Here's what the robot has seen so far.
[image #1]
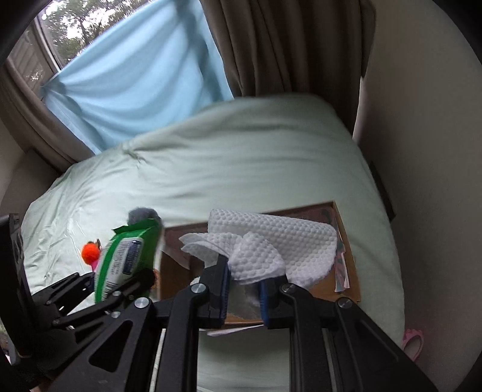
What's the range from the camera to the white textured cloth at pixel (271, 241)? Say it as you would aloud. Eleven centimetres
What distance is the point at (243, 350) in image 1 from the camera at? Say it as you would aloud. Twenty-seven centimetres
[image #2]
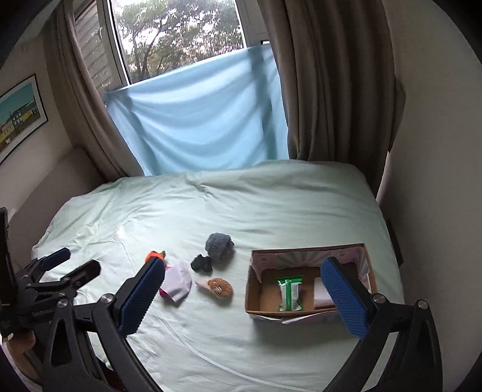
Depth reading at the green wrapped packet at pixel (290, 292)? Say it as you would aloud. Forty-three centimetres
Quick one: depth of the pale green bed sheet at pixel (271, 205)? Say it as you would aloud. Seventy-two centimetres
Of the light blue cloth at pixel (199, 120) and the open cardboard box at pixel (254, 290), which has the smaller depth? The open cardboard box
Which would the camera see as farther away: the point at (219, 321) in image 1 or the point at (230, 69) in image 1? The point at (230, 69) in image 1
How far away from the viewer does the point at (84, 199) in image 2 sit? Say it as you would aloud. Ninety-eight centimetres
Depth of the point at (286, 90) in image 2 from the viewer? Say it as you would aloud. Sixty-five centimetres
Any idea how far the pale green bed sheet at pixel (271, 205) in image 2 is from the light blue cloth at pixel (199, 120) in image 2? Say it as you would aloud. Seventy-two centimetres
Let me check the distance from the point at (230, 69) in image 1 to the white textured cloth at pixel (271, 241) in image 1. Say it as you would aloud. Sixty-eight centimetres
